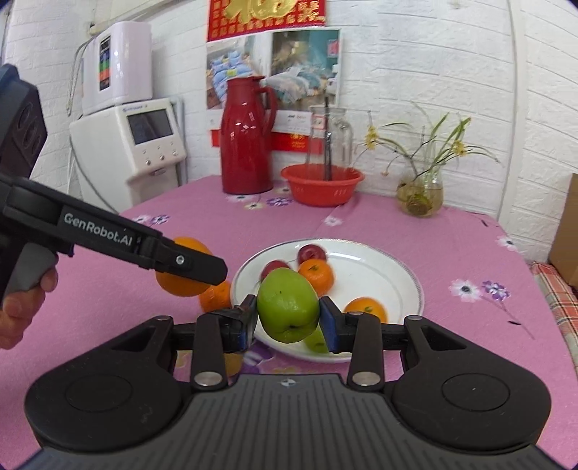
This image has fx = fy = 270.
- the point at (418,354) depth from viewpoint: 64 millimeters
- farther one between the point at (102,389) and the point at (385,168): the point at (385,168)
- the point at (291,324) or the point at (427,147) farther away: the point at (427,147)
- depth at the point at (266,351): 234 millimeters
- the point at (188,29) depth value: 633 millimeters
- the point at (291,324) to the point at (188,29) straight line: 927 millimeters
